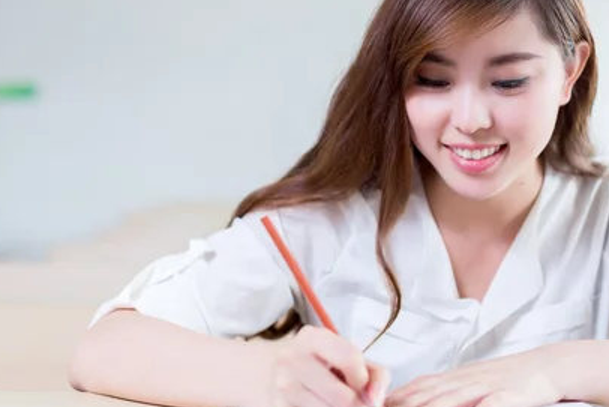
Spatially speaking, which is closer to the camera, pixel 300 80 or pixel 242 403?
pixel 242 403

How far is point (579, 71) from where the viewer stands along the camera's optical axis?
54.5 inches

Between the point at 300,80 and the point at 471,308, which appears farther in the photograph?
the point at 300,80

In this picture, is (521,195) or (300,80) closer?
(521,195)

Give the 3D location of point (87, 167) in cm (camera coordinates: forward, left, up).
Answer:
(441, 85, 14)

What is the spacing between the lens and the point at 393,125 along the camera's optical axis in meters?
1.34

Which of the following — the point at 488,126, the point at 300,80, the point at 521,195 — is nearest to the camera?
the point at 488,126

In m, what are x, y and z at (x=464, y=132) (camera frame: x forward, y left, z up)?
(1.23, -0.18, 0.08)

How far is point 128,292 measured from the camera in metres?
1.25

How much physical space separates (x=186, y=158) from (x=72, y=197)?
475 millimetres

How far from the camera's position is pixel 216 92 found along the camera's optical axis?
441cm

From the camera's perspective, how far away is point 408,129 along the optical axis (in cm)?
134

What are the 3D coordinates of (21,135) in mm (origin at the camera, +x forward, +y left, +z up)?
(4414, 1111, 265)

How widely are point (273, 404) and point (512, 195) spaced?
605 millimetres

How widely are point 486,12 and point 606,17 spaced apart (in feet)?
10.8

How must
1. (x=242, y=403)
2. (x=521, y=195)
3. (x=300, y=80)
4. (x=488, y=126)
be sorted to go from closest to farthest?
(x=242, y=403) < (x=488, y=126) < (x=521, y=195) < (x=300, y=80)

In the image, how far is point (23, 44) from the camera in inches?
173

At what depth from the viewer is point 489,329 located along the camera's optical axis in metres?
1.38

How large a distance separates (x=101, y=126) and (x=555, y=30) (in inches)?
130

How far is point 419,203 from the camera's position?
56.8 inches

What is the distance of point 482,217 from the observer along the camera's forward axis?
1.45m

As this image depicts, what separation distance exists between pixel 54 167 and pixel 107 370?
11.3 ft

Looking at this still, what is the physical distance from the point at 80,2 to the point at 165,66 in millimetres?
413
